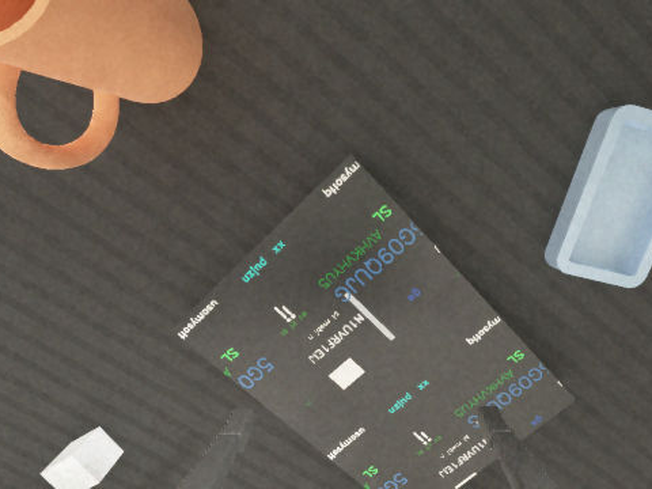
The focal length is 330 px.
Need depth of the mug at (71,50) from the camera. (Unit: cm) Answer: 12.5 centimeters.
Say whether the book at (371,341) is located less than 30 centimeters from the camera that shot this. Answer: Yep.
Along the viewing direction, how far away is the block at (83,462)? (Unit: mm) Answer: 235 millimeters.
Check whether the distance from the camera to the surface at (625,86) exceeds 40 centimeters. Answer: Nope.
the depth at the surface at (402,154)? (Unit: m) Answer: 0.193 meters.
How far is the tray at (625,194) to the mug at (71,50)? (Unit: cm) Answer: 27.9 centimeters.
